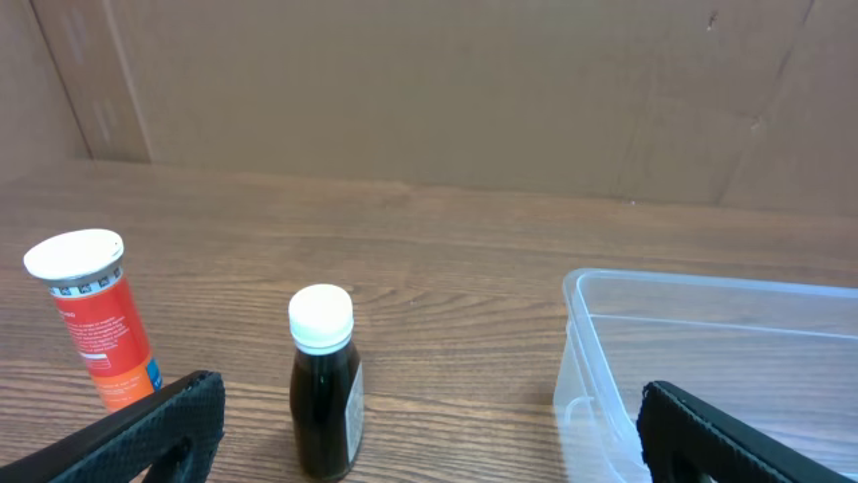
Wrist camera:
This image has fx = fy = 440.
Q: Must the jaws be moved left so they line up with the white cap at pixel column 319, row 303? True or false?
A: True
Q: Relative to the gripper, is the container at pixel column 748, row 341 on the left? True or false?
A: False
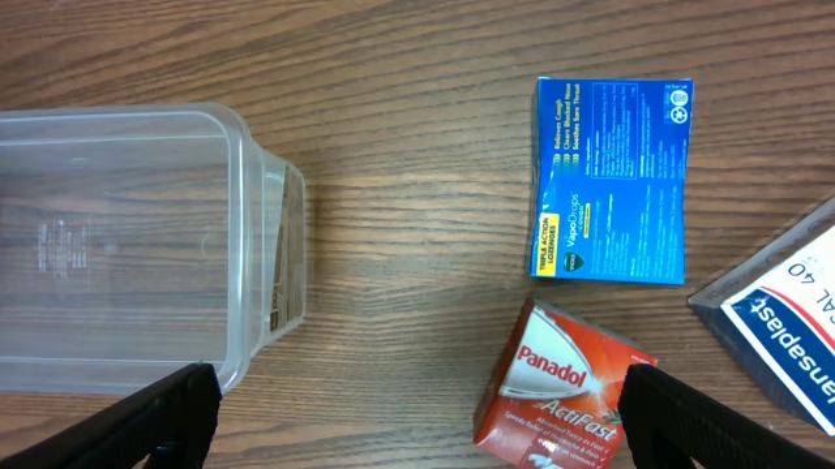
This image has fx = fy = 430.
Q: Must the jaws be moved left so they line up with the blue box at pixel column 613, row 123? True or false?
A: False
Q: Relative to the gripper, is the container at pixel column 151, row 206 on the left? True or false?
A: True
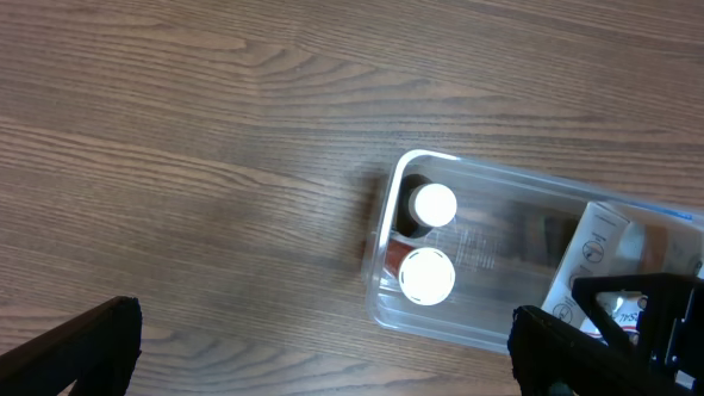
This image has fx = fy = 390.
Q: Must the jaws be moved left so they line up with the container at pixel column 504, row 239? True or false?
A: False
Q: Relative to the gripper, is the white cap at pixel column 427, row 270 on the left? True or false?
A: False
